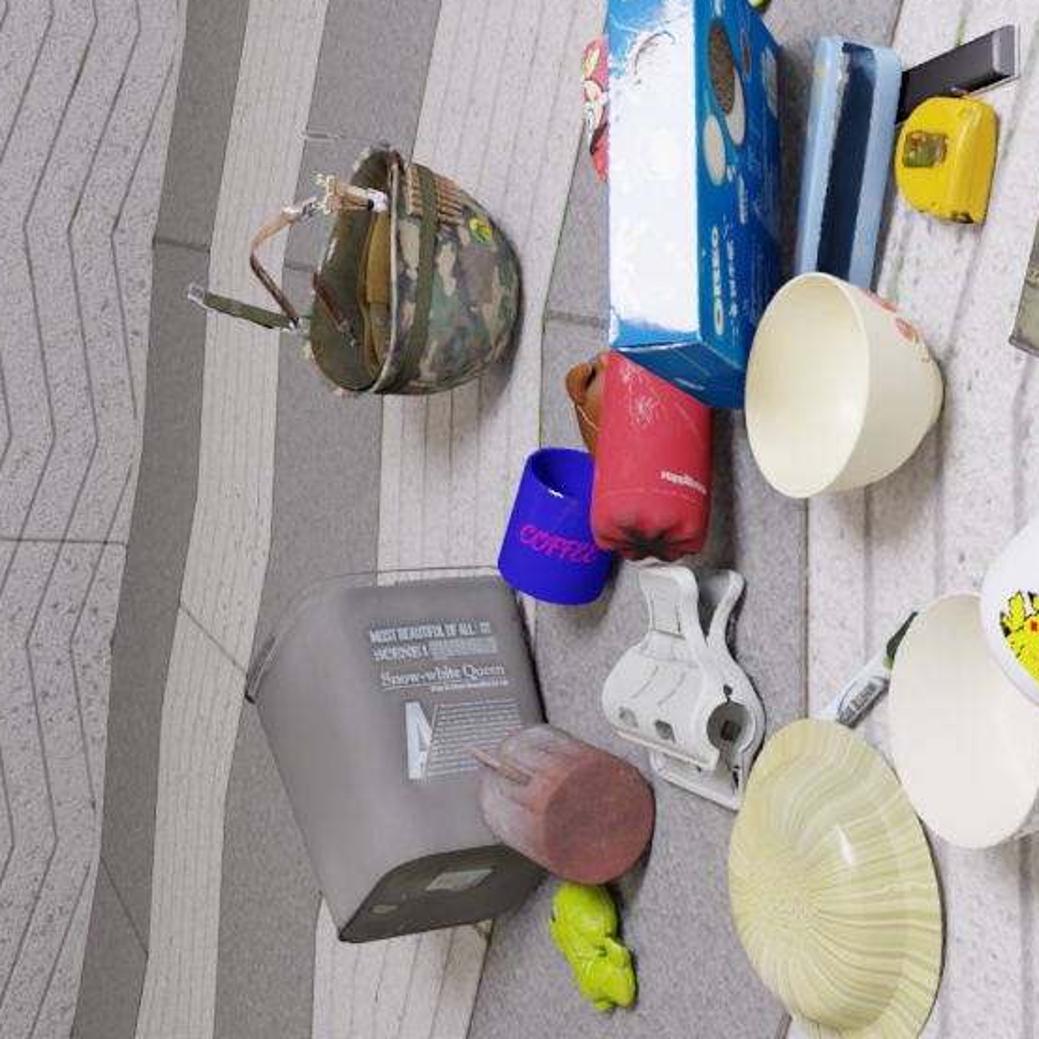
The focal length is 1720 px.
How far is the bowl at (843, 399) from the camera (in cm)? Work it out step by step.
Edges: (814, 272), (814, 497)
True size ≈ 12.0 cm
Size in the image = 497 − 272 = 225 px
Distance = focal length × true size / size in the image = 1720 × 12.0 / 225 = 91.7 cm
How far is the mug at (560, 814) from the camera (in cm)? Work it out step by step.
Edges: (468, 748), (651, 841)
True size ≈ 14.0 cm
Size in the image = √((651 − 468)² + (841 − 748)²) = 205 px
Distance = focal length × true size / size in the image = 1720 × 14.0 / 205 = 117.5 cm
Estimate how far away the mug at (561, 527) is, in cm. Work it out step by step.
Edges: (556, 446), (556, 604)
True size ≈ 11.4 cm
Size in the image = 604 − 446 = 158 px
Distance = focal length × true size / size in the image = 1720 × 11.4 / 158 = 124.1 cm
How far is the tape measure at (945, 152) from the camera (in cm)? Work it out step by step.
Edges: (948, 96), (948, 221)
True size ≈ 6.6 cm
Size in the image = 221 − 96 = 125 px
Distance = focal length × true size / size in the image = 1720 × 6.6 / 125 = 90.8 cm
